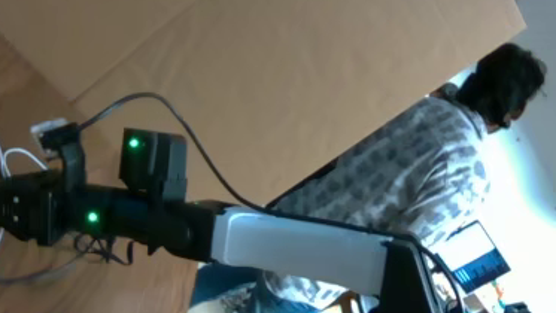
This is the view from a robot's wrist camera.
> between the spot at <385, 149> and the spot at <58, 49> which is further from camera
The spot at <385, 149>
> How far does the camera sit from the spot at <298, 266>? Use millimeters.
483 millimetres
> Estimate the distance between the camera and the spot at <331, 12>. Use millimeters.
867 millimetres
> Find the depth of the spot at <36, 63>. Use millimeters.
905 millimetres
> Which is at less depth: the spot at <161, 206> or the spot at <257, 164>?
The spot at <161, 206>
> How far from the spot at <298, 266> is the spot at <161, 206>? Use millimeters.
162 millimetres
> Straight-line distance, the spot at <385, 149> to the spot at <331, 12>? Use millimeters.
538 millimetres
> Tell me the distance between the spot at <58, 49> and the spot at <257, 164>. Use millimeters.
425 millimetres
